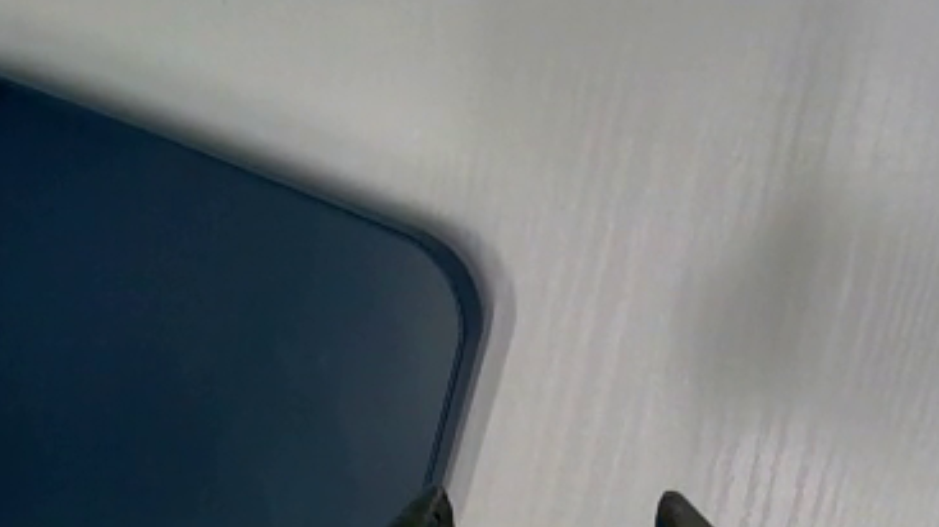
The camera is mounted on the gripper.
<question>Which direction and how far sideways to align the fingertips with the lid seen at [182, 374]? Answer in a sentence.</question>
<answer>In the left-right direction, the lid seen at [182, 374] is displaced from the claw by 4.2 inches left.</answer>
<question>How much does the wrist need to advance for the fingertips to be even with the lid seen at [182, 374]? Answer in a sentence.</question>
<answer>The fingertips would draw even with the lid seen at [182, 374] after a forward move of 4.1 inches.</answer>
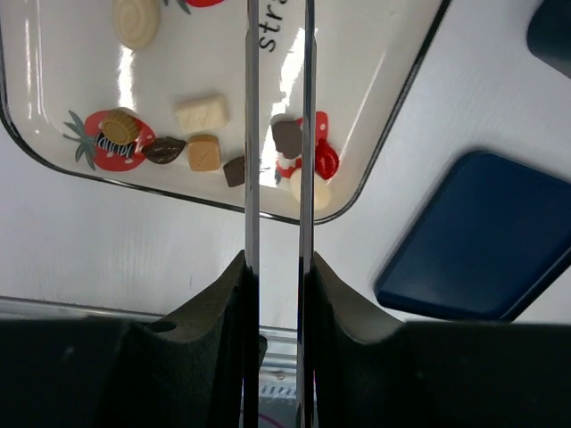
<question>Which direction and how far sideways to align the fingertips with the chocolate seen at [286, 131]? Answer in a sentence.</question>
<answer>In the left-right direction, the chocolate seen at [286, 131] is displaced from the claw by 0.2 inches right.</answer>
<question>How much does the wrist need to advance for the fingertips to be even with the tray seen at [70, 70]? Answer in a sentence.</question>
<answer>The fingertips would draw even with the tray seen at [70, 70] after a forward move of 5.7 inches.</answer>
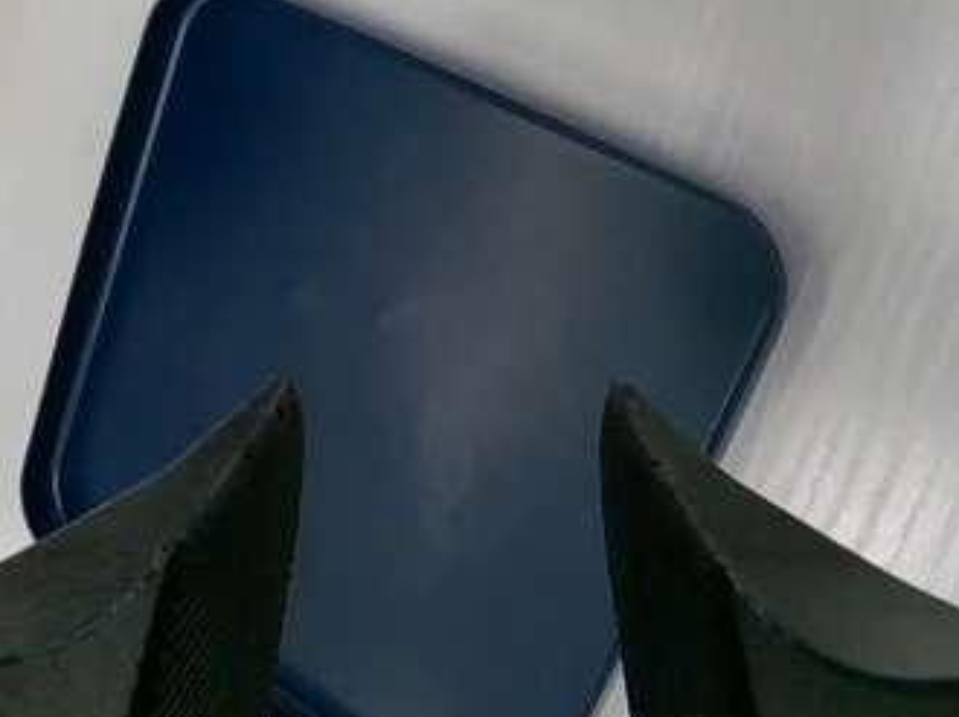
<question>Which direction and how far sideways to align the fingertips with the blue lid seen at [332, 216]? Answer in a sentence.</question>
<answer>In the left-right direction, the blue lid seen at [332, 216] is displaced from the claw by 1.3 inches left.</answer>
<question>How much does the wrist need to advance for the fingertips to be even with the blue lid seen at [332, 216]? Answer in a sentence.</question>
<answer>The fingertips would draw even with the blue lid seen at [332, 216] after a forward move of 4.7 inches.</answer>
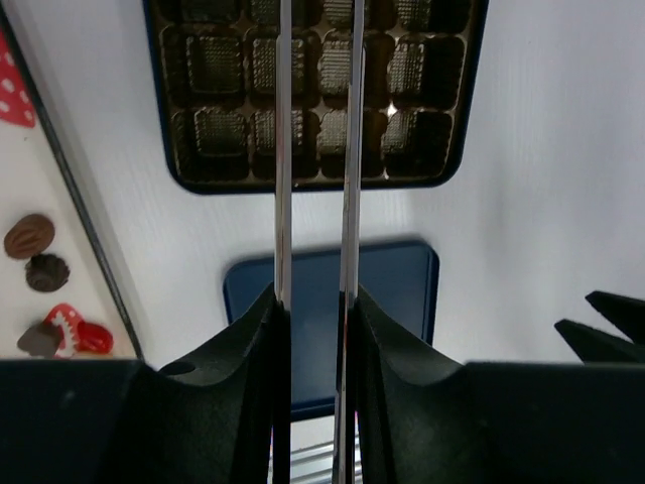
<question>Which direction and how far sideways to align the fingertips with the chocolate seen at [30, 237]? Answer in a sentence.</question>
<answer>In the left-right direction, the chocolate seen at [30, 237] is displaced from the claw by 7.8 inches left.</answer>
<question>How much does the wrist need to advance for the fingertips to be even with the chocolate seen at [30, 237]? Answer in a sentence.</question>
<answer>The fingertips would draw even with the chocolate seen at [30, 237] after a forward move of 3.8 inches.</answer>
